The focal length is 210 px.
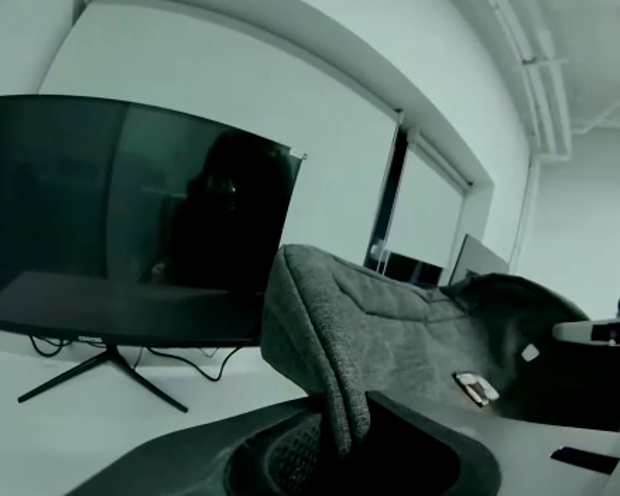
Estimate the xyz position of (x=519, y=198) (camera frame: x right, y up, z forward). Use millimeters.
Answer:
(1918, 570, 1462)

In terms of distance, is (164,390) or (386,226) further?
(386,226)

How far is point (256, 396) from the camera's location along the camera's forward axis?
1.228ft

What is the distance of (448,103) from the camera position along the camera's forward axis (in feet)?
2.632

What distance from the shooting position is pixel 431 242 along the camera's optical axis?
3.848 feet

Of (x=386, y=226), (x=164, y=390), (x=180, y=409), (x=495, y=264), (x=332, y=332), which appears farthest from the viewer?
(x=386, y=226)

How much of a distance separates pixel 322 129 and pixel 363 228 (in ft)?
1.342

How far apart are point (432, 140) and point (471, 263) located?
0.755 m

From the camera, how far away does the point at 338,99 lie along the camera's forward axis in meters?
0.748

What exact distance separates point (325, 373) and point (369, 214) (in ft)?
2.801

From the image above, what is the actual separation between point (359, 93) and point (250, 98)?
0.431m

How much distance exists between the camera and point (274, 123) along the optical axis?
66.9cm

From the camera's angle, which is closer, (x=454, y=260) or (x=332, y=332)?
(x=332, y=332)

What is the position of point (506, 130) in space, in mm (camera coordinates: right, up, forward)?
(1419, 985, 1162)

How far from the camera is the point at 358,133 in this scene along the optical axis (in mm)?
804

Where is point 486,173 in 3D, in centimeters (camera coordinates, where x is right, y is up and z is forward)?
(106.3, 52.0, 105.7)

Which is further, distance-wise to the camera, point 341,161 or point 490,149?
point 490,149

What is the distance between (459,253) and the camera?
0.577 meters

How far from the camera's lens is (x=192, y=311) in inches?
13.15

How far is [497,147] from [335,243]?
138.7 cm

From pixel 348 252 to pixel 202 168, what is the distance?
64.7 centimetres

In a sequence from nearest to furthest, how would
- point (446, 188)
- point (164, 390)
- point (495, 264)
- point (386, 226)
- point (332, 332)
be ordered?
point (332, 332)
point (164, 390)
point (495, 264)
point (386, 226)
point (446, 188)

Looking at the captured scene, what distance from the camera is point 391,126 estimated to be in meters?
0.873
